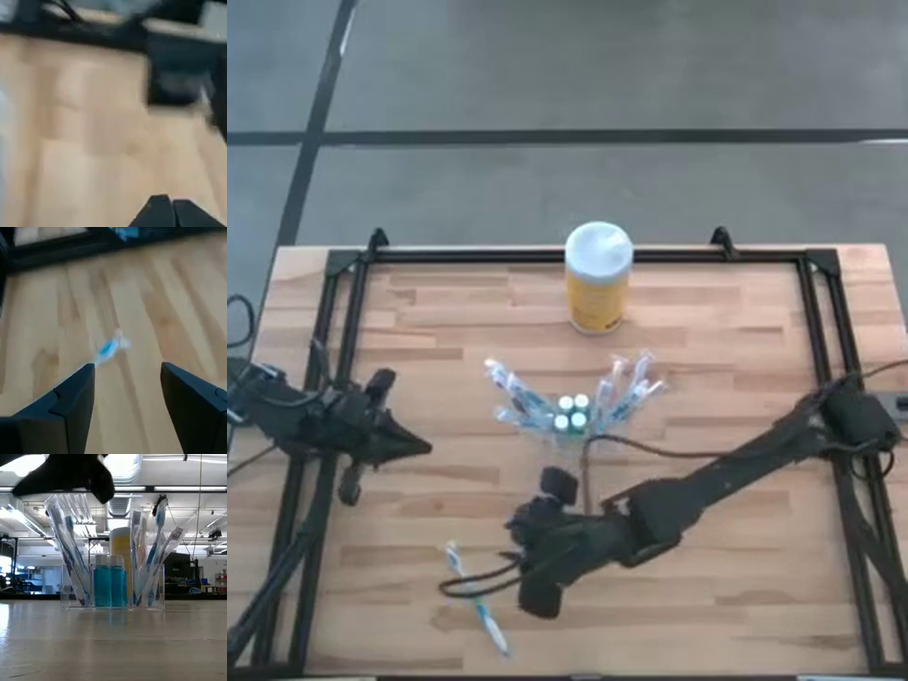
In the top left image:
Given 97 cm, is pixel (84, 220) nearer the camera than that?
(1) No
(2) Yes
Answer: 2
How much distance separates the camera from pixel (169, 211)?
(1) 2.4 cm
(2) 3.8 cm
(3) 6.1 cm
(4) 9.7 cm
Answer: 4
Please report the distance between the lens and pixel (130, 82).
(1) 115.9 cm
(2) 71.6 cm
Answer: 2
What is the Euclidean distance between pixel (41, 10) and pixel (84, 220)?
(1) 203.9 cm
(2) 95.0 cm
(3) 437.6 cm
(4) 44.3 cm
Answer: 4
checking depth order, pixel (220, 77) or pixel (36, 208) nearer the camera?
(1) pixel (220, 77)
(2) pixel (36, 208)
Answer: 1
